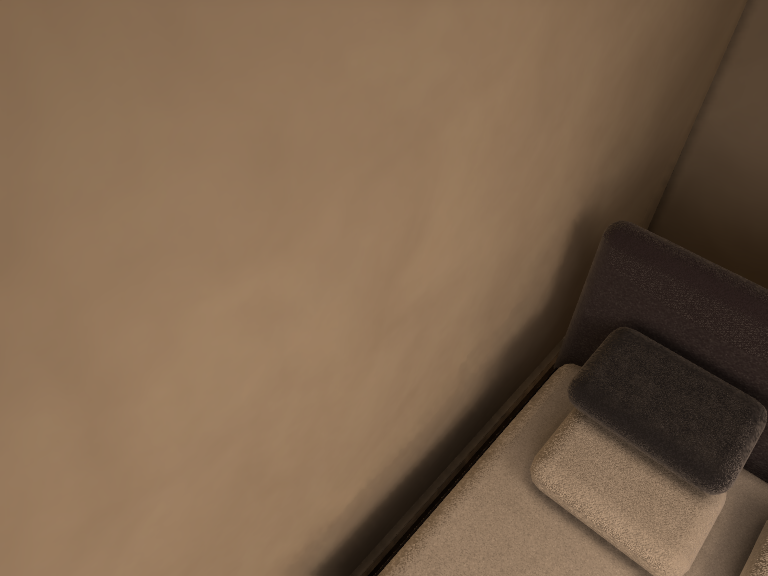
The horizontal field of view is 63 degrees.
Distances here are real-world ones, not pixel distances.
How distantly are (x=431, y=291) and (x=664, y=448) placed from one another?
82.1 centimetres

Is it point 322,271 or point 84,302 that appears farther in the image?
point 322,271

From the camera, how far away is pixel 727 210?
2.88 meters

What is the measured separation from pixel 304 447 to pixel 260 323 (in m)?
0.48

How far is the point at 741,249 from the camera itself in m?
2.93

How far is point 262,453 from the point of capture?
1.25 meters

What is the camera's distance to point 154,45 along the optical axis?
626 mm

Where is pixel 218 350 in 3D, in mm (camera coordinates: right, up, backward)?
(-256, -97, -966)

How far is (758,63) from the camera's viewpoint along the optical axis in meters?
2.46

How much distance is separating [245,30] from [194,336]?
1.411 ft

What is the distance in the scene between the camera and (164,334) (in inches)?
33.63

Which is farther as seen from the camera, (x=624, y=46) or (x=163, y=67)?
(x=624, y=46)

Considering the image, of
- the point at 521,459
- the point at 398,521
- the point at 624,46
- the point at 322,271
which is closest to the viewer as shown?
the point at 322,271

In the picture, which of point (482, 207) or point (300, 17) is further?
point (482, 207)

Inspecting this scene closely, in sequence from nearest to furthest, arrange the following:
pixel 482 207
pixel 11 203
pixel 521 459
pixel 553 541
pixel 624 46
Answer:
pixel 11 203 < pixel 482 207 < pixel 624 46 < pixel 553 541 < pixel 521 459

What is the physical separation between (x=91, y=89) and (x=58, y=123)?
0.04 m

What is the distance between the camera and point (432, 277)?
4.747 feet

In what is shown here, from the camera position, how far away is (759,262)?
2.91 meters

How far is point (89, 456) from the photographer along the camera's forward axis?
865 mm

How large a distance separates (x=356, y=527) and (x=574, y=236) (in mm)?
1236

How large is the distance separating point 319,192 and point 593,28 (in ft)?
2.83

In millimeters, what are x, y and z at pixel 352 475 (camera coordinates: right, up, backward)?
(-87, -517, -1723)

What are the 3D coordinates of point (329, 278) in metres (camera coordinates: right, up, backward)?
(-0.096, 0.017, -1.105)
